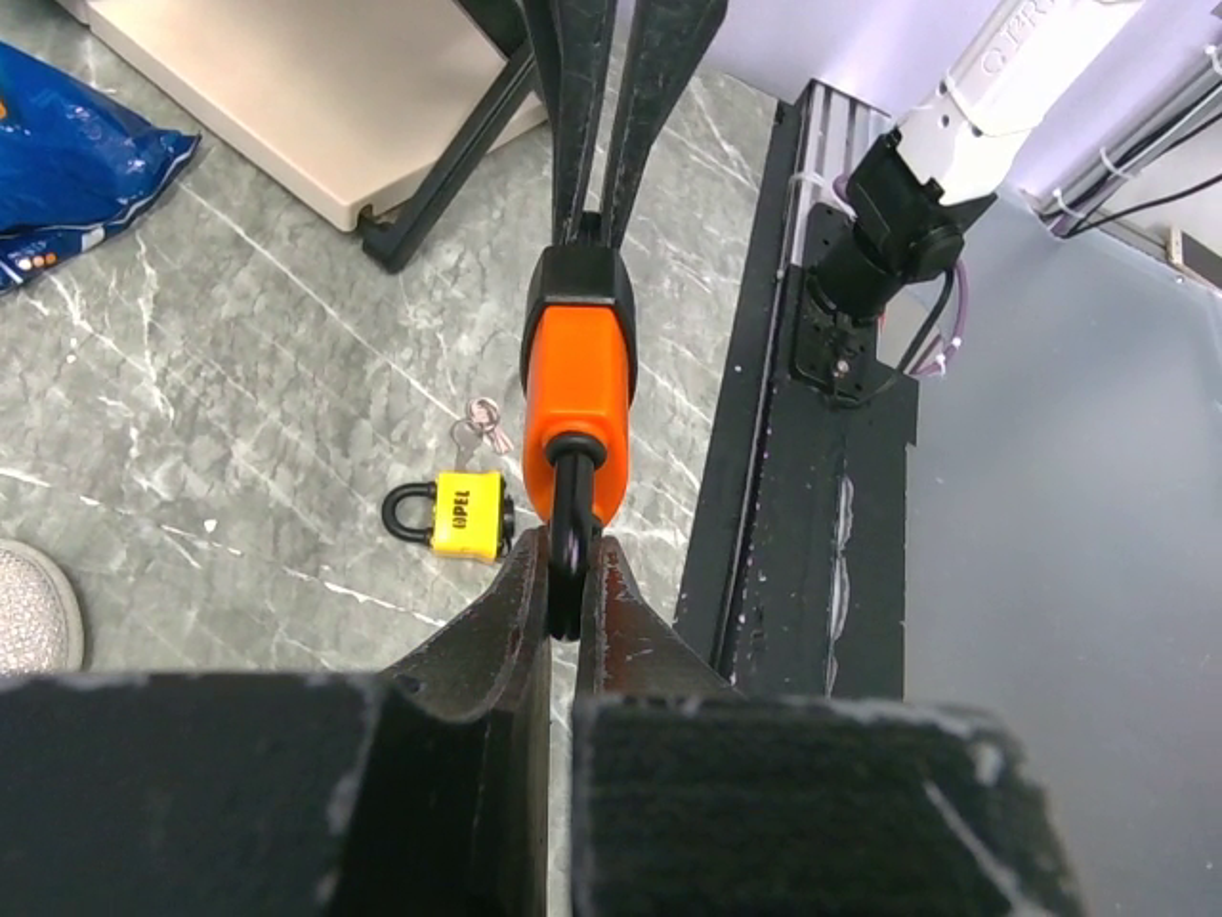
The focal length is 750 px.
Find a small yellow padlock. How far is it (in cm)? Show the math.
Pixel: (472, 507)
Edges: (382, 516), (512, 516)
Apparent span = 512 − 382 = 130 px
Real span ≈ 6.9 cm
Distance = focal length × real span ÷ apparent span = 750 × 6.9 ÷ 130 = 39.8 cm
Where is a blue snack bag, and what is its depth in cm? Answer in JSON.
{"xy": [86, 163], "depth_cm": 42.3}
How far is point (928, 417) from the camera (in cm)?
58.8
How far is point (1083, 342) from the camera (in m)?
0.71
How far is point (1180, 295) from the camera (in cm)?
81.5
